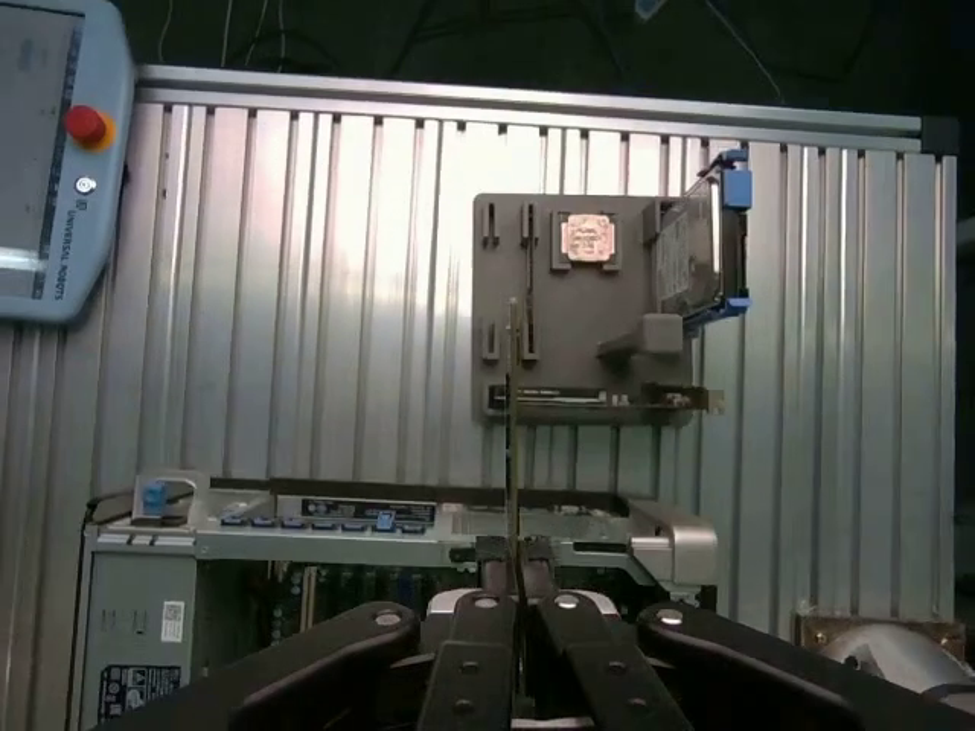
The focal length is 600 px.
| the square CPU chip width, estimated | 0.05 m. |
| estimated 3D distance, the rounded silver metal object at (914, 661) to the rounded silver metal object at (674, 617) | 0.58 m. |
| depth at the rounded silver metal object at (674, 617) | 0.10 m. |
